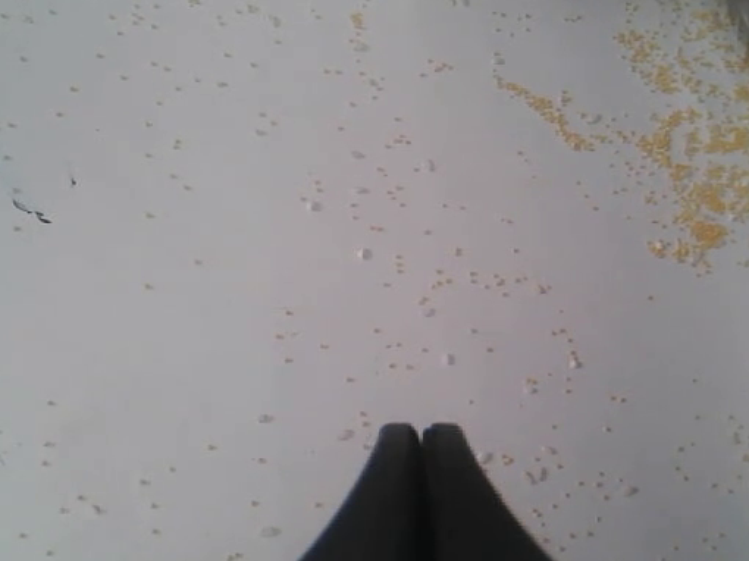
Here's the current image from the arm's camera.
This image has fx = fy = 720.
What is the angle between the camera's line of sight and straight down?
14 degrees
